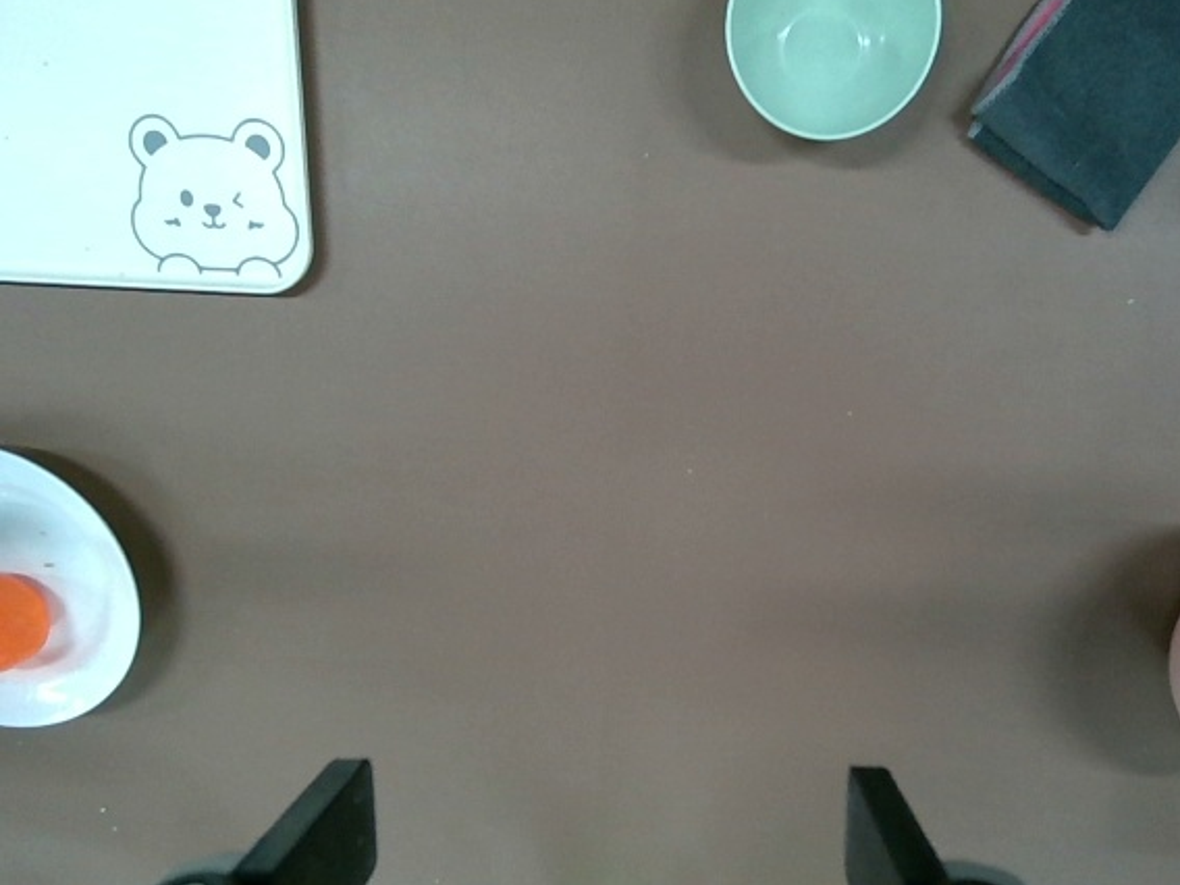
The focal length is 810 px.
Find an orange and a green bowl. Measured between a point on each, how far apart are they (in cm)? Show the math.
Orange: pixel (25, 618), depth ≈ 58.5 cm
Green bowl: pixel (827, 63), depth ≈ 48.9 cm
Offset in the image plane ≈ 67.2 cm
Depth offset = 58.5 - 48.9 = 9.6 cm
Distance = sqrt(offset in the image plane^2 + depth offset^2) = sqrt(67.2^2 + 9.6^2) = 67.9 cm
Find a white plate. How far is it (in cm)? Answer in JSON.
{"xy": [57, 541], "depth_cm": 59.7}
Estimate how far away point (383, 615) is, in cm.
60.9
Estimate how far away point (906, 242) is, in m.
0.523
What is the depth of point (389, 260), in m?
0.543
